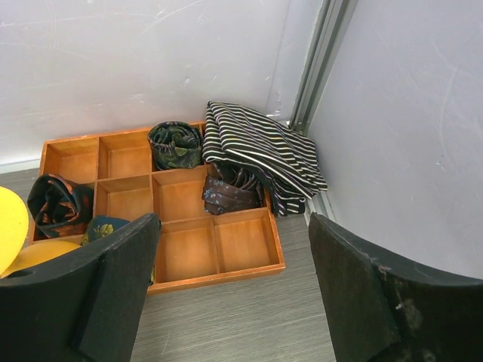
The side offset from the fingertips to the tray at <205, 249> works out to 46 mm to the left.
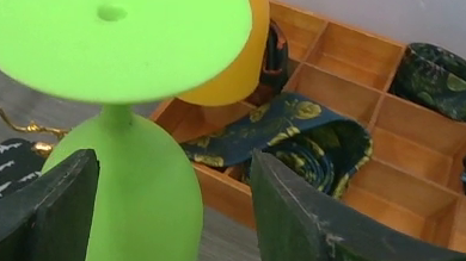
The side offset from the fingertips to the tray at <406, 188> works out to 192 mm to the right.
